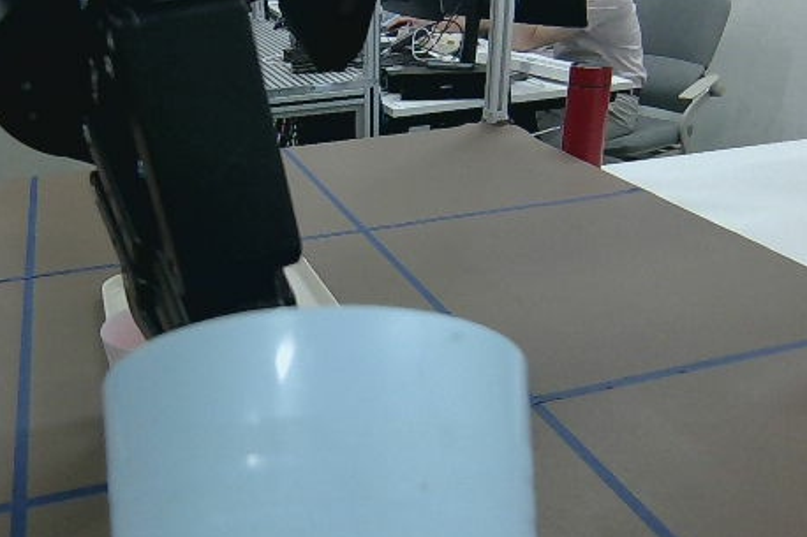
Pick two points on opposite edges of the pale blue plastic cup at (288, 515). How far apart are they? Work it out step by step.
Actual size: about 8.2 cm
Endpoints: (113, 521), (532, 507)
Apparent size = sqrt((532 - 113)^2 + (521 - 507)^2) = 419 px
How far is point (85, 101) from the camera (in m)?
0.259
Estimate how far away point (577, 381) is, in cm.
68.0
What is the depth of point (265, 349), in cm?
14.5
